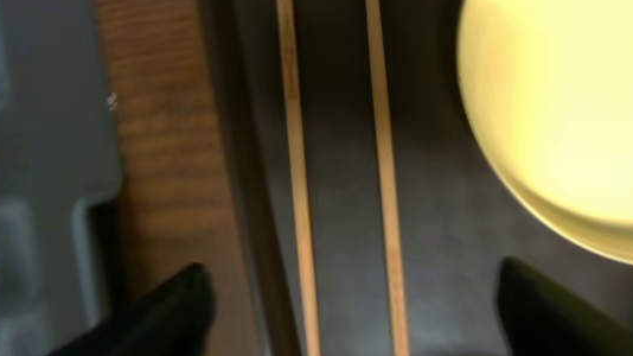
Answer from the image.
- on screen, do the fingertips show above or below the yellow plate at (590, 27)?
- below
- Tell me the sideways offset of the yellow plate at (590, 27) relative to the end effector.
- right by 120 millimeters
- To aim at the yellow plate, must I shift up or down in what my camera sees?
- up
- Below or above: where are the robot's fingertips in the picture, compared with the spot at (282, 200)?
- below
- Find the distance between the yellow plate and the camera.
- 187 millimeters
